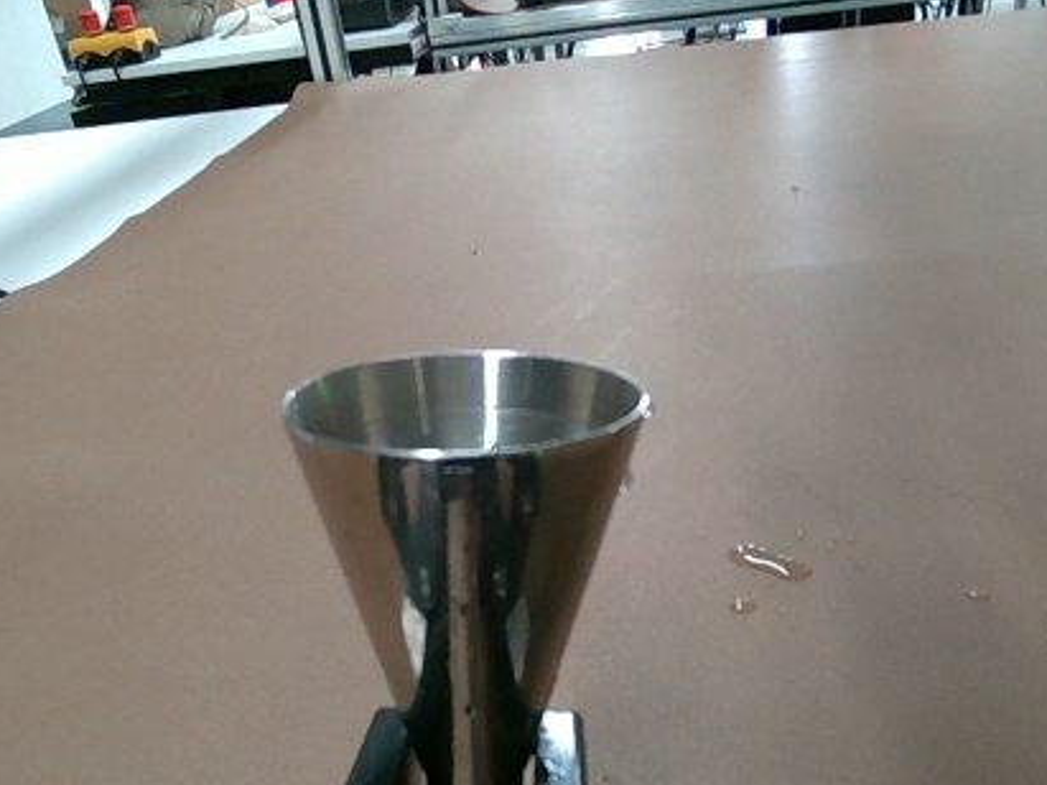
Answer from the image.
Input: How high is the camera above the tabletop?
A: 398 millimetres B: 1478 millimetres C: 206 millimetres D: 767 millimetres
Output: C: 206 millimetres
